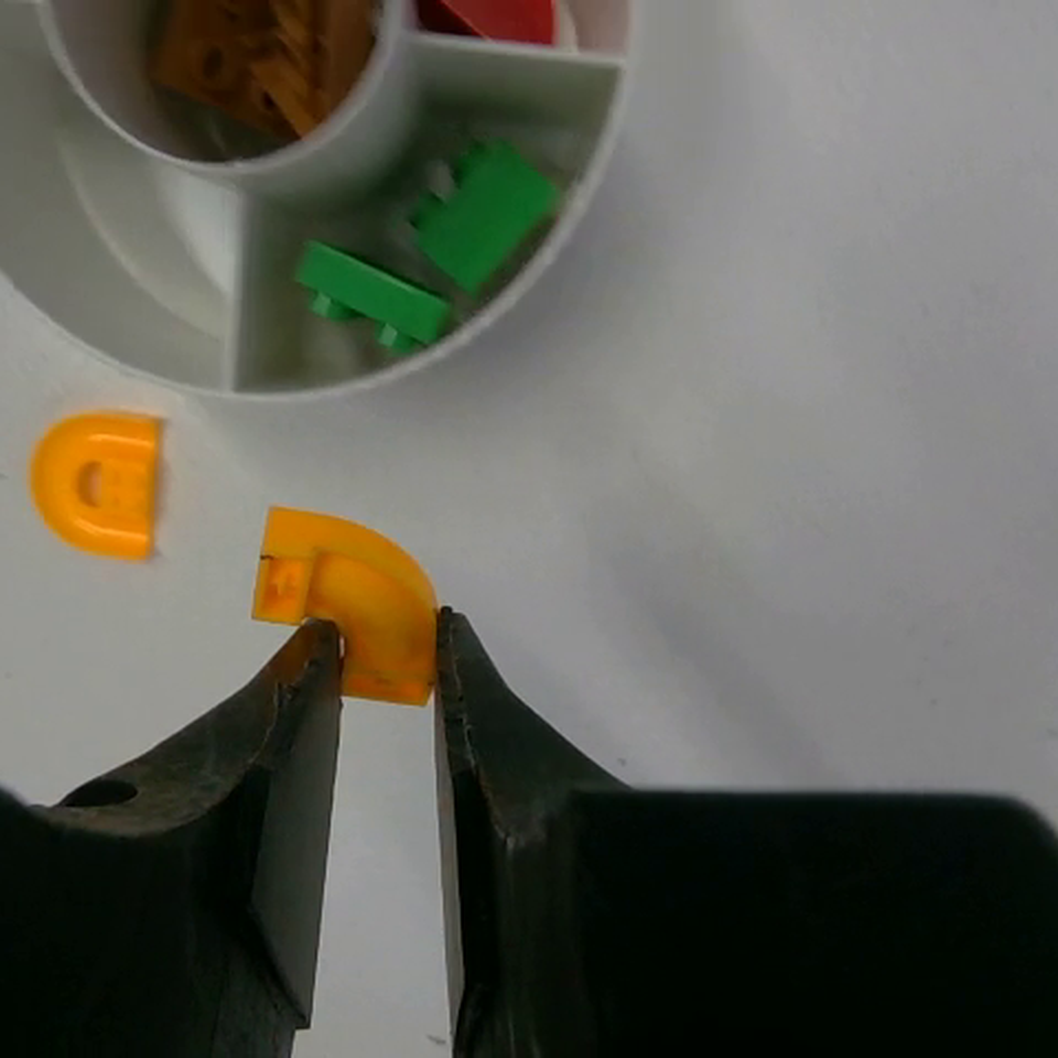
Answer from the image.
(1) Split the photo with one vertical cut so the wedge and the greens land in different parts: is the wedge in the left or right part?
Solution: Left
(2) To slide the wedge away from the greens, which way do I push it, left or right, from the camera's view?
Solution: Left
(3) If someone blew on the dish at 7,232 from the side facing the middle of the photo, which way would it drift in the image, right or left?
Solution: Left
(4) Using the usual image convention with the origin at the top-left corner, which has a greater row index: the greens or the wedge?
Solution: The wedge
